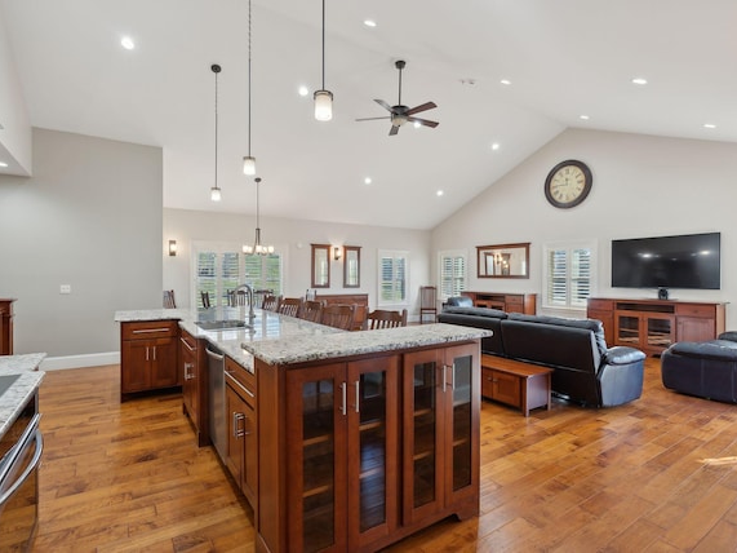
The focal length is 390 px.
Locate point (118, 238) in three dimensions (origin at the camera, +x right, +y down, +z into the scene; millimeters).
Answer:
(-3696, -562, 5769)

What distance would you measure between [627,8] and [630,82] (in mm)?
1775

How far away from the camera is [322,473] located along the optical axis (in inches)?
67.8

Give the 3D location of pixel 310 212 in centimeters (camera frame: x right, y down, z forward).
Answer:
(-141, -156, 950)

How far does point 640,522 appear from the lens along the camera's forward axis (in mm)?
2180

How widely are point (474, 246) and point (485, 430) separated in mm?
7503

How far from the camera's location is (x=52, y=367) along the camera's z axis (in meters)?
5.42

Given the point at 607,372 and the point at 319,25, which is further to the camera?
the point at 319,25

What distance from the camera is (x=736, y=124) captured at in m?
4.98

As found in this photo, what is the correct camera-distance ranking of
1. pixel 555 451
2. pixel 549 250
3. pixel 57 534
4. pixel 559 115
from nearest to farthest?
pixel 57 534 < pixel 555 451 < pixel 559 115 < pixel 549 250

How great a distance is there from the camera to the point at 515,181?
367 inches

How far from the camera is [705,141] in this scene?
20.9 ft

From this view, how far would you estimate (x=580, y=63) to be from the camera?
13.4ft

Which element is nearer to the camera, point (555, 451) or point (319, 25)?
point (555, 451)

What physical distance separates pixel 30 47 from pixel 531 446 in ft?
21.3

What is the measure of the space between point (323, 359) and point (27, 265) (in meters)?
5.70

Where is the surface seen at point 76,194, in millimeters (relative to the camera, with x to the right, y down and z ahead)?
(-4125, -1159, 5528)

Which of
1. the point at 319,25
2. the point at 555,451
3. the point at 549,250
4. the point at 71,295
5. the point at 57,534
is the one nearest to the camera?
the point at 57,534

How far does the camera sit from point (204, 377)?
311 centimetres

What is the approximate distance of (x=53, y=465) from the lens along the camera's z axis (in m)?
2.81

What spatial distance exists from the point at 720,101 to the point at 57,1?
22.8ft

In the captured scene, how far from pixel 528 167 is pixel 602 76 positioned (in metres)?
4.86

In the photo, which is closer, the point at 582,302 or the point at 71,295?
the point at 71,295
